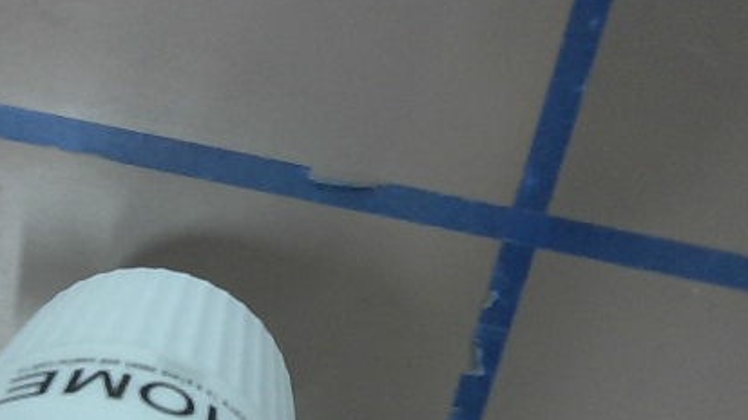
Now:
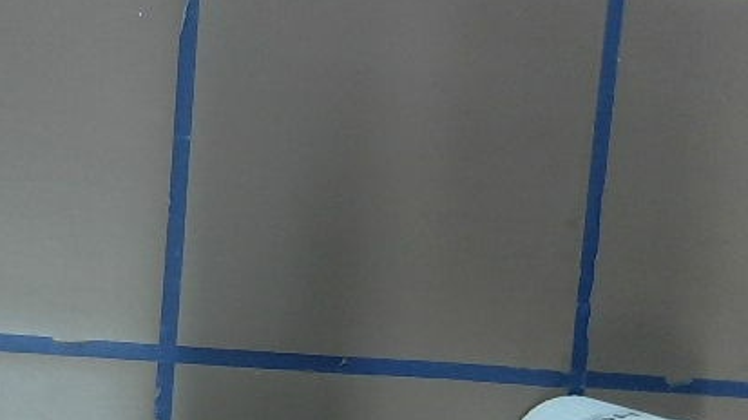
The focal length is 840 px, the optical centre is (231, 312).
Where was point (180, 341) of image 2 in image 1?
[555, 207]
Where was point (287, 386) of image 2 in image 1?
[744, 324]
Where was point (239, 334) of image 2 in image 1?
[674, 209]
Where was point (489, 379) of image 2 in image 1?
out of view
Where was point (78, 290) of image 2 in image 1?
[372, 81]
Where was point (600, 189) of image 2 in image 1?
out of view
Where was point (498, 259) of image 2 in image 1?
out of view
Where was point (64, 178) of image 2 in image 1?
out of view
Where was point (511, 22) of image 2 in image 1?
out of view
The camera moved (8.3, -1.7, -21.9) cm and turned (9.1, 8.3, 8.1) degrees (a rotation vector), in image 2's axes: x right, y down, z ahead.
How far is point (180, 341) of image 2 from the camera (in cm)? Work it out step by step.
Match in image 1: (555, 207)
Lens distortion: small
Without the rotation = (555, 207) rotated by (-9.1, -8.3, -8.1) degrees = (412, 308)
Parallax in x = 412 - 180 = 232 px
Pixels from centre = 412 - 231 = 181 px
Depth = (focal length · move right - pixels from centre · move ahead) / parallax = (840 · 8.3 - 181 · (-21.9)) / 232 = (6972 - (-3963.9)) / 232 = 10935.9 / 232 = 47.1 cm
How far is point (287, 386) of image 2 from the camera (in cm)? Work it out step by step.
Match in image 1: (744, 324)
Lens distortion: small
Without the rotation = (744, 324) rotated by (-9.1, -8.3, -8.1) degrees = (599, 393)
Parallax in x = 599 - 287 = 312 px
Pixels from centre = 599 - 231 = 368 px
Depth = (focal length · move right - pixels from centre · move ahead) / parallax = (840 · 8.3 - 368 · (-21.9)) / 312 = (6972 - (-8059.2)) / 312 = 15031.2 / 312 = 48.2 cm
